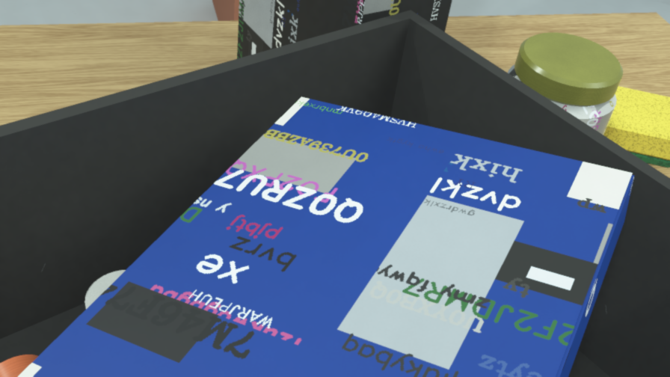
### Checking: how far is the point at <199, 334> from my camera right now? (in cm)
27.0

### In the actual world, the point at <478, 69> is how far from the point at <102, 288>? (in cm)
22.0

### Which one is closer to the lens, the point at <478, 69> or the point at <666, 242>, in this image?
point at <666, 242>

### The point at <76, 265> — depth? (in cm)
39.0

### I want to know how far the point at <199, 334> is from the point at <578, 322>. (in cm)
12.9

